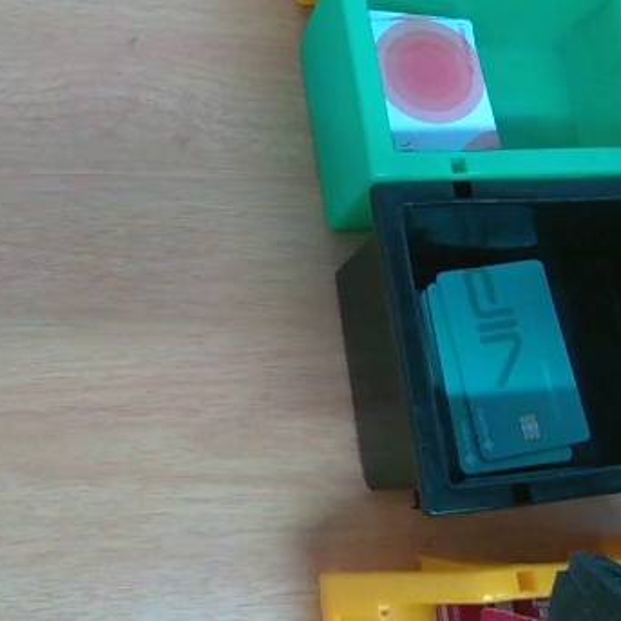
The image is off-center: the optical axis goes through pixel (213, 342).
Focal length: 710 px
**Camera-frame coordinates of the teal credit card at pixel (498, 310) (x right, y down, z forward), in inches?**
(5.1, -0.6, 12.6)

